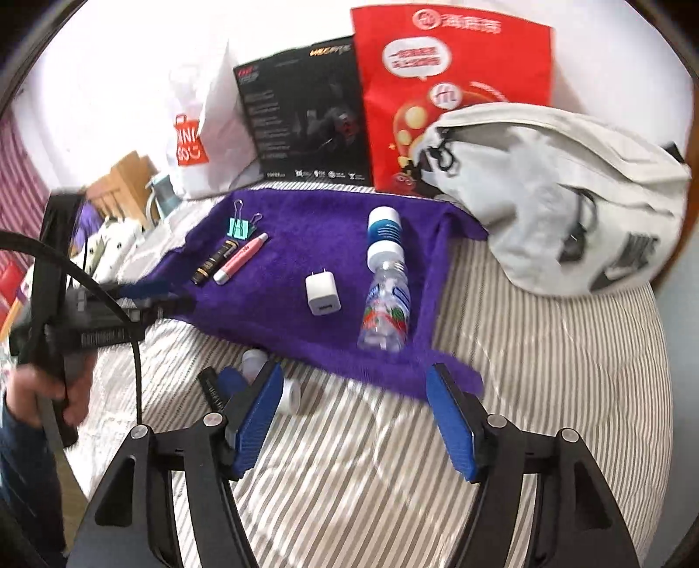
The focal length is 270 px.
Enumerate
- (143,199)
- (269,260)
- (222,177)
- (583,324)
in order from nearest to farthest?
(583,324), (269,260), (222,177), (143,199)

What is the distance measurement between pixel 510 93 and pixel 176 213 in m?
0.617

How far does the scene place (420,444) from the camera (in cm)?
17.3

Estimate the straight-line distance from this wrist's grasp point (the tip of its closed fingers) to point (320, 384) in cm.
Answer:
9.7

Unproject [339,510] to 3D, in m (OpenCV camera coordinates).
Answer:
(-0.011, 0.154, 0.148)

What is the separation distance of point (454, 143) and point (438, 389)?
0.224 meters

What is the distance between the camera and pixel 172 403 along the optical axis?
0.695 ft

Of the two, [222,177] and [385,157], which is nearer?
[385,157]

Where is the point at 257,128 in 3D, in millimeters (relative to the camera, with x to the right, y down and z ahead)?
(-163, -282, 364)

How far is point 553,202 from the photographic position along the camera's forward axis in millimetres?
160

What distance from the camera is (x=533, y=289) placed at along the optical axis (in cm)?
22.8

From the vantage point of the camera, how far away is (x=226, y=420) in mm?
73

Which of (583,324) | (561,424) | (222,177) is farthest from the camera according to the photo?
(222,177)

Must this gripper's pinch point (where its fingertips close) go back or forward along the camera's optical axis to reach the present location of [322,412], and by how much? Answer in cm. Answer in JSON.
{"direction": "forward", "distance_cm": 7.0}

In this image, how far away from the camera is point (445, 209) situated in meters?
0.268

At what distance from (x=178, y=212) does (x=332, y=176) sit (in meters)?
0.348

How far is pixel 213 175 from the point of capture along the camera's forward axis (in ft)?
1.322

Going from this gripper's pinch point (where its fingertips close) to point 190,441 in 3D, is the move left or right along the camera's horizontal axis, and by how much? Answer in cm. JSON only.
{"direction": "left", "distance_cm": 5.1}

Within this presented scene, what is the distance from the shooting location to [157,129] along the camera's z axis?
54.6cm

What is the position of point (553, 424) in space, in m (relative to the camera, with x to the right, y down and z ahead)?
(0.163, 0.105, 0.158)

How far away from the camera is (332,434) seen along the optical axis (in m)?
0.187

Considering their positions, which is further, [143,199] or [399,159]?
[143,199]

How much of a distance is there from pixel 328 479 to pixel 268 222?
326mm

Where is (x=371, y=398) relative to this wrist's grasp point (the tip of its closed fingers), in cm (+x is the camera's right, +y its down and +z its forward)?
(1.2, 4.3, 7.3)

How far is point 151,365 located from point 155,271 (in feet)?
0.405

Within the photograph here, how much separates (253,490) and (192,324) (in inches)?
7.34

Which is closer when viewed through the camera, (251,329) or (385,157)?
(251,329)
